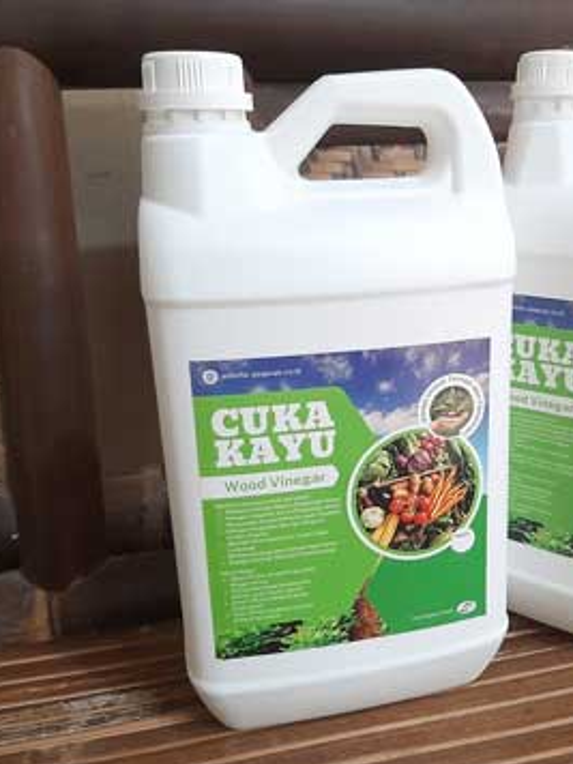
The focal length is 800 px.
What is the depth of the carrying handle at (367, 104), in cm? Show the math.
Edges: (262, 136), (493, 137)
Real size ≈ 11.2 cm
Apparent size = √((493 - 262)² + (137 - 136)²) = 231 px
Distance = focal length × real size / apparent size = 800 × 11.2 / 231 = 38.8 cm
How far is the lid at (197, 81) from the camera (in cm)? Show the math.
Edges: (141, 92), (252, 95)
Real size ≈ 5.0 cm
Apparent size = √((252 - 141)² + (95 - 92)²) = 111 px
Distance = focal length × real size / apparent size = 800 × 5.0 / 111 = 36.0 cm
